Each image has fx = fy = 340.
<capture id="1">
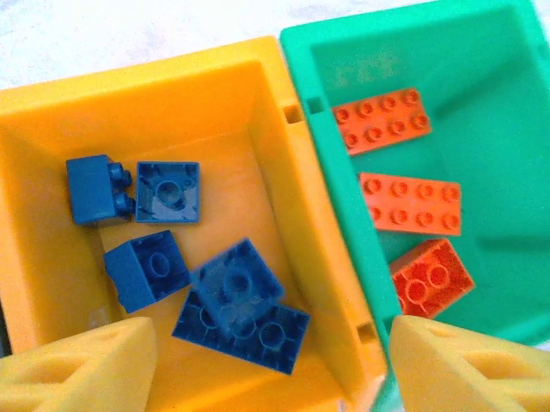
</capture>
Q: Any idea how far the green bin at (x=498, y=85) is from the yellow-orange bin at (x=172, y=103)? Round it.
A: Approx. 0.16 m.
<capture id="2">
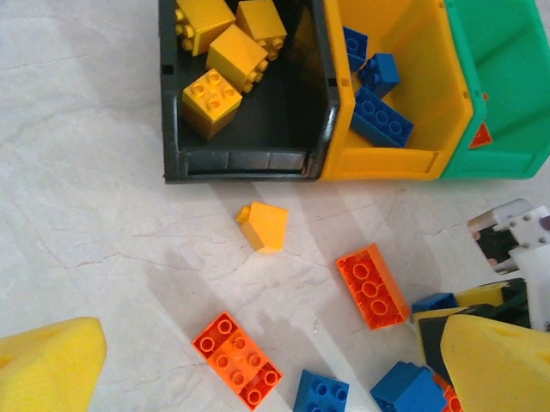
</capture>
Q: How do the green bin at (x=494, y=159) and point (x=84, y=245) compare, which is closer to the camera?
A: Point (x=84, y=245).
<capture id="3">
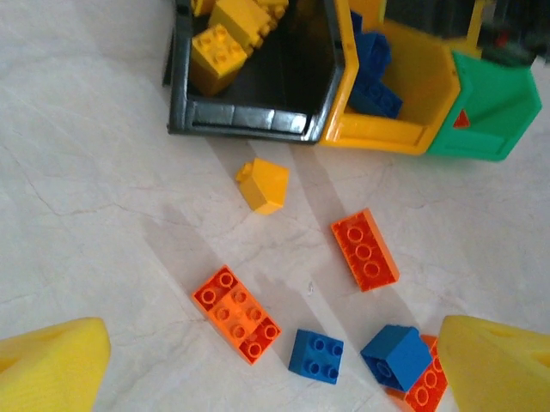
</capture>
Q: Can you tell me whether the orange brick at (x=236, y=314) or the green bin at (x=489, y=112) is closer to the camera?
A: The orange brick.
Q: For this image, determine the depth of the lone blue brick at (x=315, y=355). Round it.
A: Approx. 0.25 m.
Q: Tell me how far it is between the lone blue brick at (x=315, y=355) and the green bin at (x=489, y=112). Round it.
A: Approx. 0.33 m.
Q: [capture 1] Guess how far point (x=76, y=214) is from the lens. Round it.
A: Approx. 0.16 m.
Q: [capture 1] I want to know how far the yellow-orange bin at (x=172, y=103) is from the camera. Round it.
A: Approx. 0.14 m.
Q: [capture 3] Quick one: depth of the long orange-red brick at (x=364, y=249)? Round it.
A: Approx. 0.28 m.
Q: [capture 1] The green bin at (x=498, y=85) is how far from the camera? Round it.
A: Approx. 0.17 m.
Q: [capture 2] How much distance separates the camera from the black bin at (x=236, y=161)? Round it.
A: Approx. 0.25 m.
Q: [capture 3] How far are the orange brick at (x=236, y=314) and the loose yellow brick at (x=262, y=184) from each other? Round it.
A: Approx. 0.09 m.
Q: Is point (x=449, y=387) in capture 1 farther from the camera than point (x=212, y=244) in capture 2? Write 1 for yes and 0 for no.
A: 0
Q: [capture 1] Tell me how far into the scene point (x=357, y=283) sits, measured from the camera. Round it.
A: Approx. 0.13 m.
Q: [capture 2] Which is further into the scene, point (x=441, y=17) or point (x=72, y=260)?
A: Point (x=441, y=17).
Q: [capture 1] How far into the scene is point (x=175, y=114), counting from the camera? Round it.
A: Approx. 0.16 m.
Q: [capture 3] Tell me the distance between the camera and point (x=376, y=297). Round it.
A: Approx. 0.30 m.
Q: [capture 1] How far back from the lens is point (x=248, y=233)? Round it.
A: Approx. 0.20 m.
